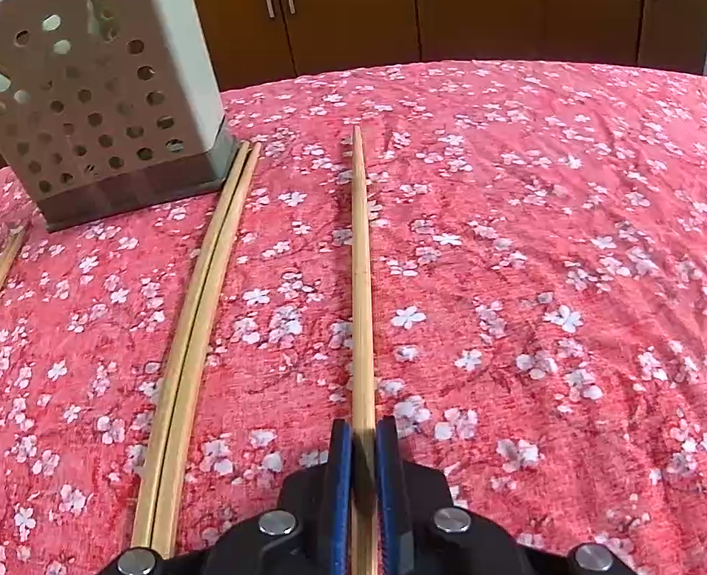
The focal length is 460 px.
Find the depth of the single chopstick at (362, 281).
A: 29.0 centimeters
B: 16.6 centimeters
B
how much deeper in the frame is the point at (337, 97) than the beige perforated holder at (92, 111)
A: 18.0 centimeters
B: 5.9 centimeters
C: 10.3 centimeters
D: 31.5 centimeters
C
Tell me: the point at (401, 207) or the point at (333, 381), which is nearer the camera?
A: the point at (401, 207)
B: the point at (333, 381)
B
Which of the point at (46, 106) or the point at (590, 120) is the shorter distance from the camera?
A: the point at (46, 106)
B: the point at (590, 120)
A
In this picture, how far from the camera is the point at (449, 281)?
A: 16.5 centimeters
B: 36.1 centimeters
A
How far does the camera sit from the point at (603, 259)?
A: 16.3 centimeters
B: 34.5 centimeters
C: 7.7 centimeters
A
